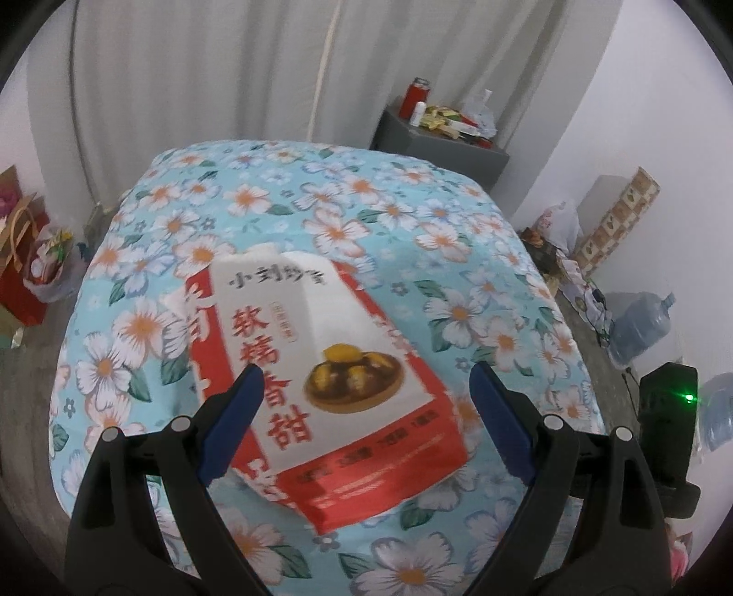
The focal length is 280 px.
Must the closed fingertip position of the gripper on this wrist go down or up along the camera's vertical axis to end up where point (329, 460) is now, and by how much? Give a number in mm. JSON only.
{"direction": "down", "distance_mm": 56}

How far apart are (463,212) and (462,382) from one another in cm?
28.5

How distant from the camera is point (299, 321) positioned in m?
0.187

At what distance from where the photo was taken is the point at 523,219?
1.310 metres

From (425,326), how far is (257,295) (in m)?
0.154

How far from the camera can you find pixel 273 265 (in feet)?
0.712

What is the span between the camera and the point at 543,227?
1303 mm

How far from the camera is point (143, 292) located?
0.203 metres

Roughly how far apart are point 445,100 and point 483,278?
4.069 ft

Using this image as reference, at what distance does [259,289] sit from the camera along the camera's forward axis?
19.5 centimetres

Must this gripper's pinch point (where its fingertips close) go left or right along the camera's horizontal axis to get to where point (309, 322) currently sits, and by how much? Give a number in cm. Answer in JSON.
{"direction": "left", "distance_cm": 3.9}

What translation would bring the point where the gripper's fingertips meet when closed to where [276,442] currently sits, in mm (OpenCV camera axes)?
(-49, 47, 3)

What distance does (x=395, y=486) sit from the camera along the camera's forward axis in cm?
13.6

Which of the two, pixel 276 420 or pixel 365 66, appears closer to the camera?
pixel 276 420

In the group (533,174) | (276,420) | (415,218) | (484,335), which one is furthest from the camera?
(533,174)

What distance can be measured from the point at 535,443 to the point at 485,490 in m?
0.170

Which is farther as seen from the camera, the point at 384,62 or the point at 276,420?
the point at 384,62

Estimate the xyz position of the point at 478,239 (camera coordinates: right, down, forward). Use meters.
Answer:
(0.162, -0.077, 0.383)

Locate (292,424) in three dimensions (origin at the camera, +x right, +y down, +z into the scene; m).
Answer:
(-0.041, 0.073, 0.140)

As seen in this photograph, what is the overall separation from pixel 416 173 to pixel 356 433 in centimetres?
42.9

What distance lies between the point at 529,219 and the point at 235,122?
59.74 inches

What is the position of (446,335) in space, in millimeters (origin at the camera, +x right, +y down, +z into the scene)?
(76, 41, 261)

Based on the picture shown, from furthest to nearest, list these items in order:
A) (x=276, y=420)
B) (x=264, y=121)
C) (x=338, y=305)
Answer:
(x=264, y=121), (x=338, y=305), (x=276, y=420)

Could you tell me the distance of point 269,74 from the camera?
794 millimetres

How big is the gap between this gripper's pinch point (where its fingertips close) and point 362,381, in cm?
4.1

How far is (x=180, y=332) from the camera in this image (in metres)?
0.197

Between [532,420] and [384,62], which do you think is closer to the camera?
[532,420]
